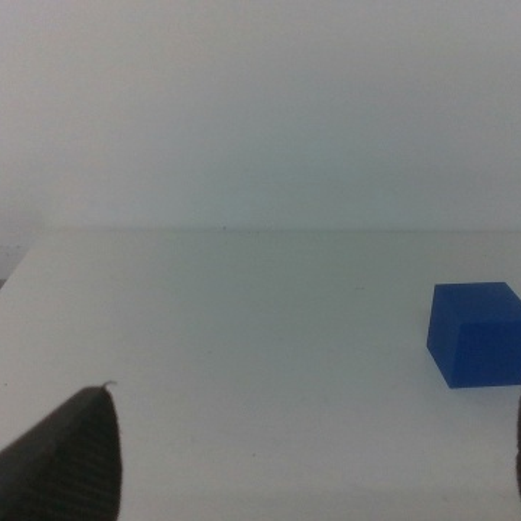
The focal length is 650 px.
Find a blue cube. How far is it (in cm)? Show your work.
Location: (481, 324)
Edge pixels: (481, 282), (481, 385)
Size in the image = 385 − 282 = 103 px
True size ≈ 6.8 cm
Distance from the camera = focal length × true size / size in the image = 650 × 6.8 / 103 = 42.9 cm
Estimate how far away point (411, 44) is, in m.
0.571
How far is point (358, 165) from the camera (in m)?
0.620
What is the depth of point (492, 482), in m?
0.359
